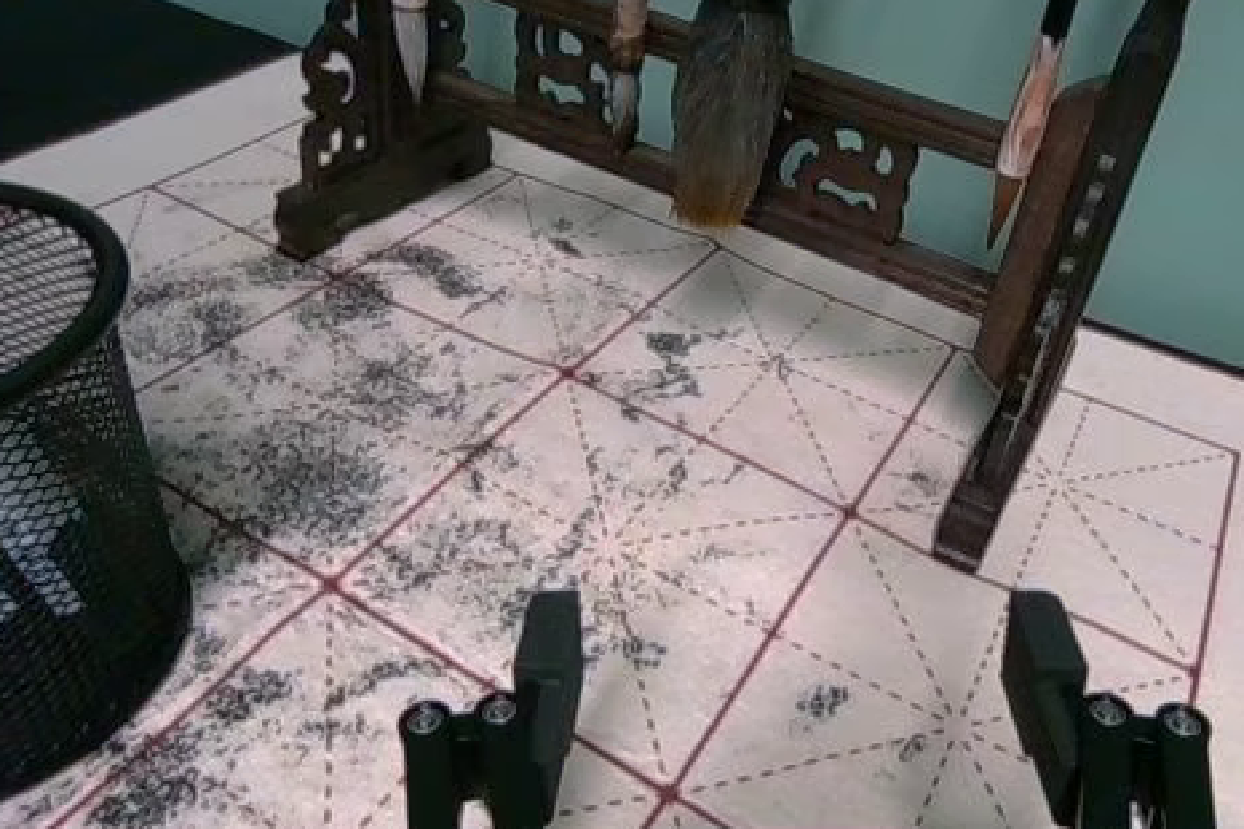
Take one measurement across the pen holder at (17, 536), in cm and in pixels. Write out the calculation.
Actual size ≈ 12.1 cm
Edge pixels: (44, 193), (44, 779)
Apparent size = 779 − 193 = 586 px
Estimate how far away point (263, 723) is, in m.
0.231
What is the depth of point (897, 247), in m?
0.316
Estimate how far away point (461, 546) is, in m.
0.279
